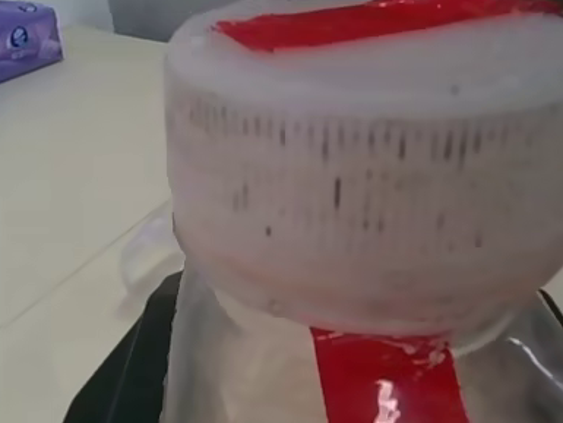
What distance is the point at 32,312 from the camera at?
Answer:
It's 0.318 metres away.
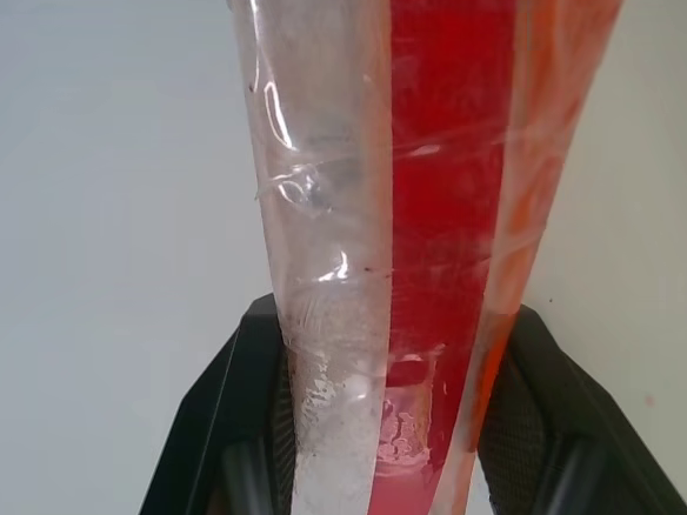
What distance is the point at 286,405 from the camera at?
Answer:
It's 0.073 metres away.
